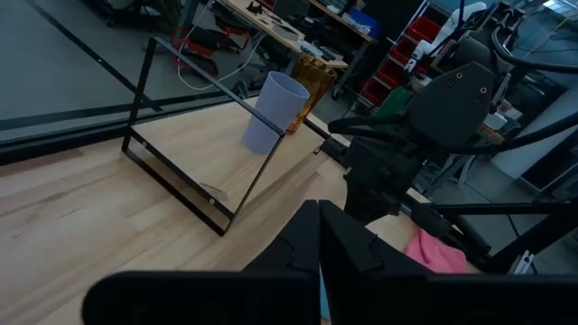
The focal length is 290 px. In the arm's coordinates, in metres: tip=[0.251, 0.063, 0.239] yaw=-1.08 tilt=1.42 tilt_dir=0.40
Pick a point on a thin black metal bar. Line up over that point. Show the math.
Thin black metal bar: at (131, 154)
Going straight down, the gripper lands: below the picture
Error right in the picture ≈ -0.150 m
Error up in the picture ≈ 0.292 m
Picture right, in the arm's axes = (cos(yaw), sin(yaw)) = (cos(-1.08), sin(-1.08)) = (0.471, -0.882)
Picture up, in the arm's axes = (-sin(yaw), cos(yaw)) = (0.882, 0.471)
Move = error right · picture right + error up · picture up = -0.150 · (0.471, -0.882) + 0.292 · (0.882, 0.471) = (0.187, 0.270) m
Target = tip + move = (0.251, 0.063) + (0.187, 0.270) = (0.438, 0.333) m
Length of the move = √(0.187² + 0.270²) = 0.328 m
Lined up before the move (within 0.02 m)? 0.328 ≥ 0.02, so no
